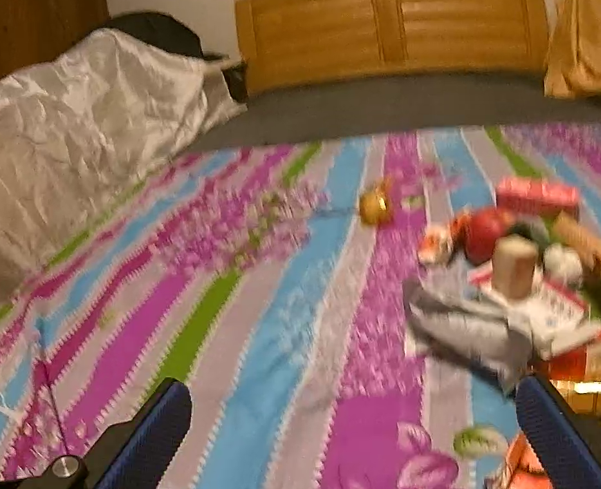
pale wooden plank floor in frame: no
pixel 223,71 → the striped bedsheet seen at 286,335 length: 161.4 centimeters
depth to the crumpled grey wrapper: 30.0 centimeters
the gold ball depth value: 58.5 centimeters
